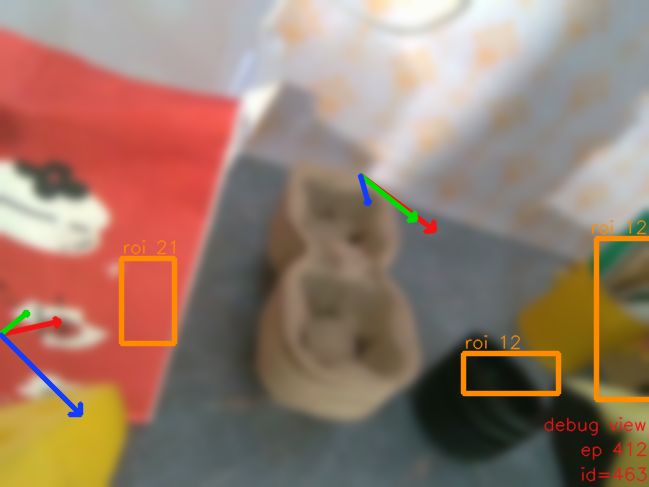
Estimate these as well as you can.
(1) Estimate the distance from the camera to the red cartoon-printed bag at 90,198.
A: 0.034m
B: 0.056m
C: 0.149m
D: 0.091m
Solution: C: 0.149m
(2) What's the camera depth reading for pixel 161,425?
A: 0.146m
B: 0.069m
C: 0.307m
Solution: C: 0.307m
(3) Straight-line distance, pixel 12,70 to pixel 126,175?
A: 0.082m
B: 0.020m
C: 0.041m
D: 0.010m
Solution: C: 0.041m
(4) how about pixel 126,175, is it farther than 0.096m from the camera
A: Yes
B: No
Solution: A: Yes
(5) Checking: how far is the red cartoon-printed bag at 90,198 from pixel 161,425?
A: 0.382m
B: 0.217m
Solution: B: 0.217m
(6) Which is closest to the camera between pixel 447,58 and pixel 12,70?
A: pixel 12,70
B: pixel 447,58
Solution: A: pixel 12,70
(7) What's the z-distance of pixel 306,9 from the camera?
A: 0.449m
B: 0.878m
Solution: A: 0.449m
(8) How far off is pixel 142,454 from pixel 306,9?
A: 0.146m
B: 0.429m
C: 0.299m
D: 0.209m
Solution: B: 0.429m
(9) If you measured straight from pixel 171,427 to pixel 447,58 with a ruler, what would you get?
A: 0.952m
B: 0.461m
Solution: B: 0.461m
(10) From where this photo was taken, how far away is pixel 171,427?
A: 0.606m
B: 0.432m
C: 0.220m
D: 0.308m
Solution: D: 0.308m
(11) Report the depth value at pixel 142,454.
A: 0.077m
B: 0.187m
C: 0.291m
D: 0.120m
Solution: C: 0.291m
